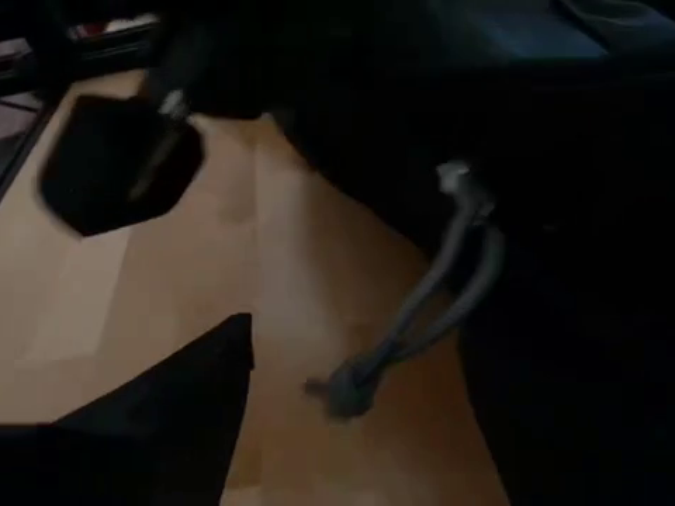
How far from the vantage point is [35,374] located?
0.227 meters

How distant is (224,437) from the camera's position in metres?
0.081

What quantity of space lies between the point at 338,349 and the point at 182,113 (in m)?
0.129

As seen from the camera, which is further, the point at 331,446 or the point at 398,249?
the point at 398,249

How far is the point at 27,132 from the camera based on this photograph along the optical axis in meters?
0.413

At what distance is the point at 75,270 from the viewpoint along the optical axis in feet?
0.909

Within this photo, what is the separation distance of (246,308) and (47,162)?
12.6 centimetres

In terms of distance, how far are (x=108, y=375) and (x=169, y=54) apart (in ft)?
0.541

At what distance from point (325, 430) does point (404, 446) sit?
0.108 feet

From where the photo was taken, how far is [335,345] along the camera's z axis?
22.0 cm

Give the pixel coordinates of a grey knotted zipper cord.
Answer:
(419, 331)

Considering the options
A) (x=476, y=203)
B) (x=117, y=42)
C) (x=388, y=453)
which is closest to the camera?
(x=476, y=203)

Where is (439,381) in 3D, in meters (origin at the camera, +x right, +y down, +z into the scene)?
(0.044, 0.056, 0.202)

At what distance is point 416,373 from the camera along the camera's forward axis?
0.206m

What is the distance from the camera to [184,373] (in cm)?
7.2

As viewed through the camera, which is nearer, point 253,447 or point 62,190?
point 62,190

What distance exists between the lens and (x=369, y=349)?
0.709ft

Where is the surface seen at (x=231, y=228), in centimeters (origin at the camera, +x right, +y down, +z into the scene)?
(-6.7, -1.5, 28.6)
